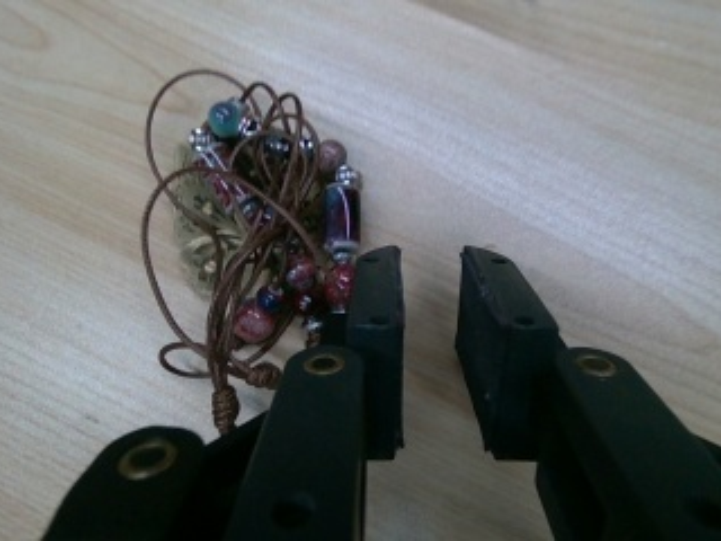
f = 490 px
Question: Given 94 millimetres, is the surface at x=57, y=145 nearer the camera than that? True or false?
Answer: False

Question: Is the surface at x=341, y=204 less than 80 millimetres out from the lens? True or false?
Answer: False

Question: How far does the surface at x=701, y=424 sit from the surface at x=262, y=386? Give it in millimetres. Answer in a sentence.
Answer: It comes to 99 millimetres.

